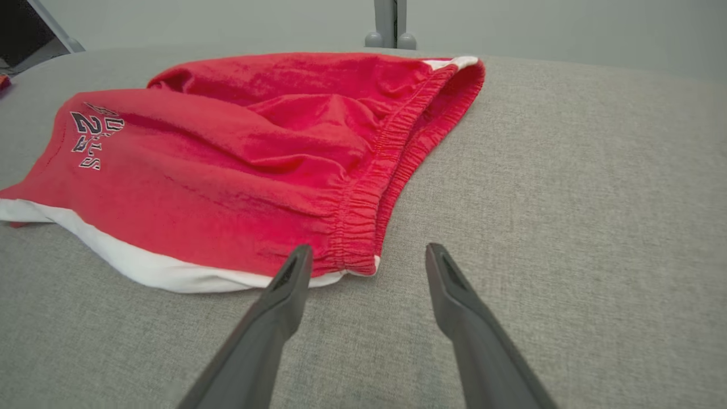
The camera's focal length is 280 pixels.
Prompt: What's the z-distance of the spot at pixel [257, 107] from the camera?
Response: 18.9 centimeters

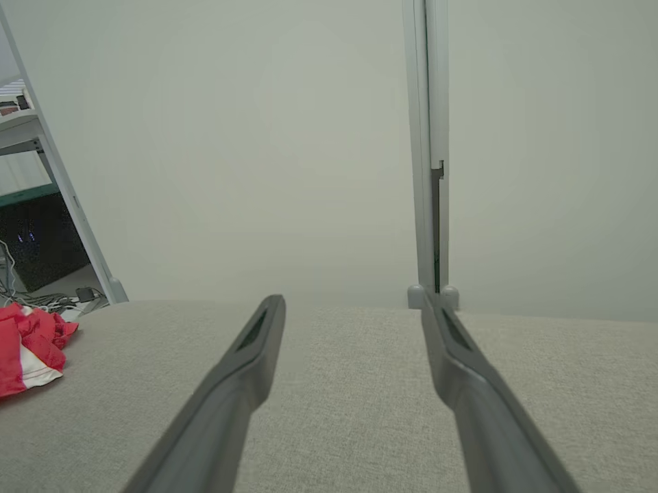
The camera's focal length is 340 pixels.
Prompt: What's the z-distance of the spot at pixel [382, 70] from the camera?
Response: 59.0 centimeters

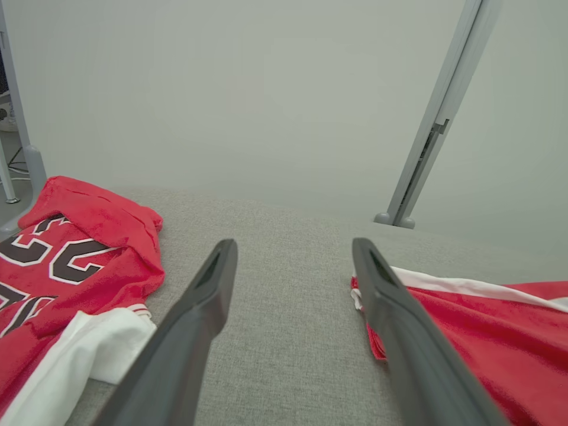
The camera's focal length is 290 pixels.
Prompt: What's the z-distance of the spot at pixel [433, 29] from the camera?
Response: 55.7 centimeters

